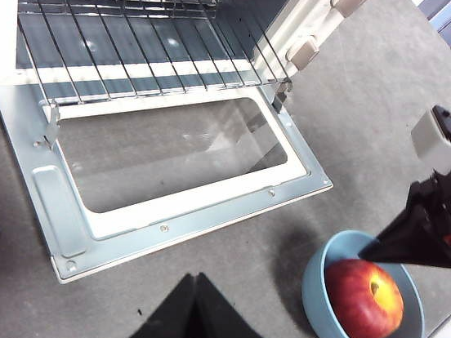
Distance the end effector must still advance to come level with the apple @ (366, 301)?
About 15.7 centimeters along the axis.
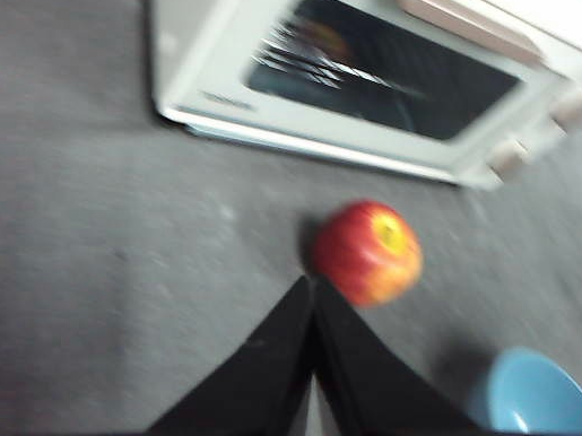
Distance the end effector must still advance to come level with the bowl @ (524, 395)?
About 20.4 centimeters along the axis.
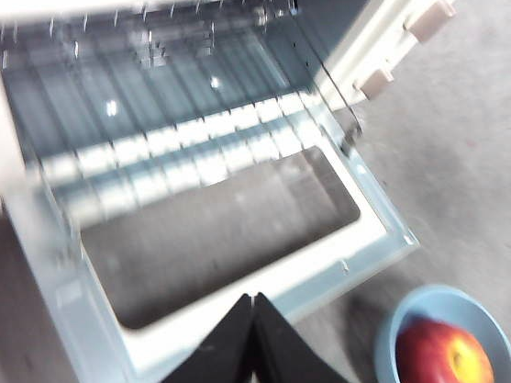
Distance the end effector must still advance to come level with the bowl @ (441, 303)?
About 20.3 centimeters along the axis.
